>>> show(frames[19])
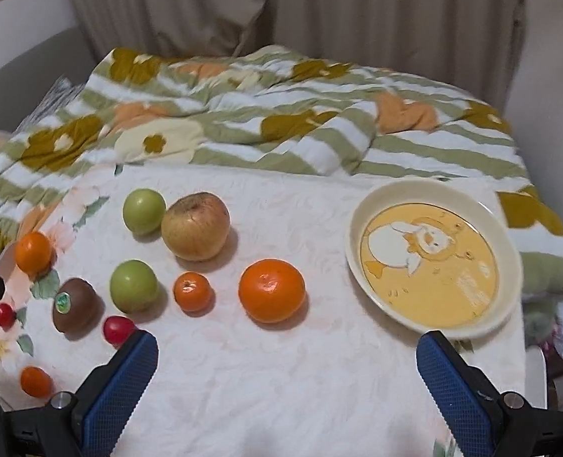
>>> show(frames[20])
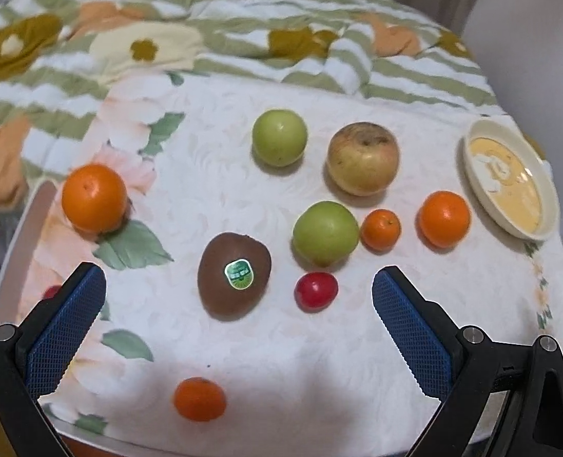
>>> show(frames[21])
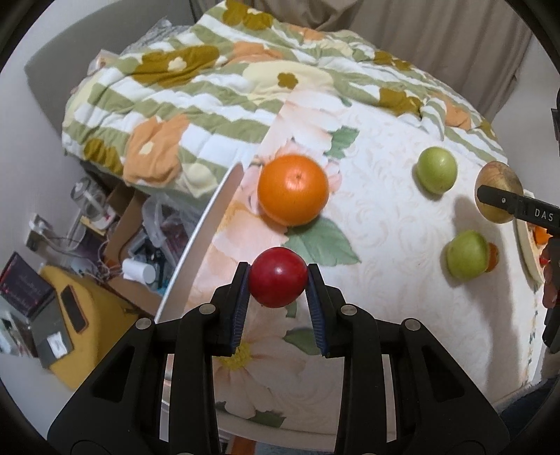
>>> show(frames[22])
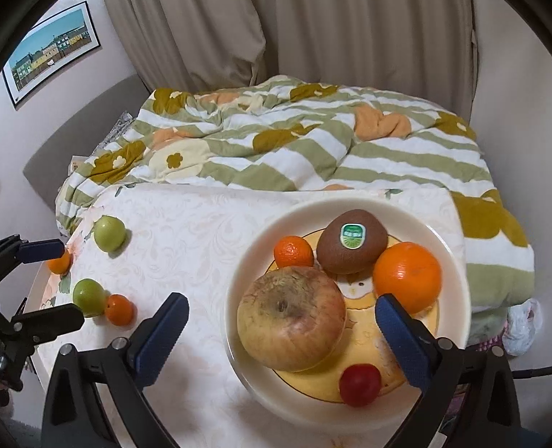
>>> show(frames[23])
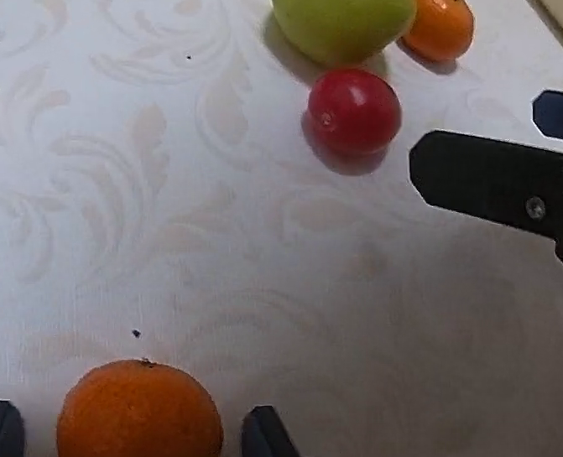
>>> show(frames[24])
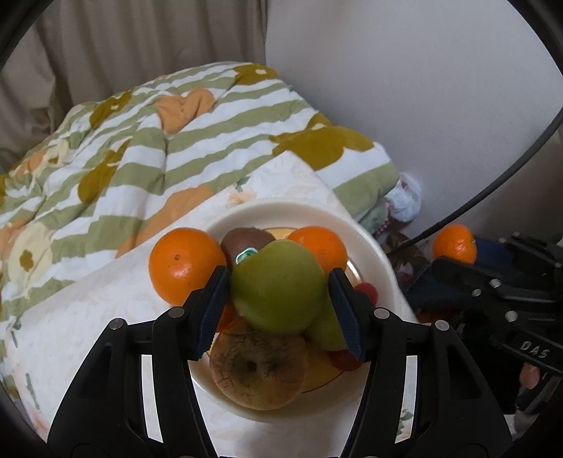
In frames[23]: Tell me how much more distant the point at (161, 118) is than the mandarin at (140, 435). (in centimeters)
7.0 centimetres

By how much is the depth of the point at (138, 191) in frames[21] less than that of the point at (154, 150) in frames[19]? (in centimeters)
10.6 centimetres

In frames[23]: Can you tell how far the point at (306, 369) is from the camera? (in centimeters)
14.0 centimetres

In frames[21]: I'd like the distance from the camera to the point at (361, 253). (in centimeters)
18.2 centimetres

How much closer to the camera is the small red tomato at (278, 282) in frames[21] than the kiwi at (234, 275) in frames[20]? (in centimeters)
11.5 centimetres

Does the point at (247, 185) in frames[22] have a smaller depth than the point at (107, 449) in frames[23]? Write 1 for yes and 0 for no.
0

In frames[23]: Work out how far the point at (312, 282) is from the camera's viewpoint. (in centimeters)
15.2 centimetres

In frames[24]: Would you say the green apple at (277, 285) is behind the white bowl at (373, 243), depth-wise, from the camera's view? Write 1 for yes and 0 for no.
0

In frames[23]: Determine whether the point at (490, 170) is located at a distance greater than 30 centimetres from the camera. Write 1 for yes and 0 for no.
0

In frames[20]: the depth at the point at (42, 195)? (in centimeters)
21.7 centimetres

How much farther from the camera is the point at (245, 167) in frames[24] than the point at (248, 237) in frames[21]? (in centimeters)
26.3 centimetres

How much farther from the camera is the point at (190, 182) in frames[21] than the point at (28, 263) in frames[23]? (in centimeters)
35.9 centimetres

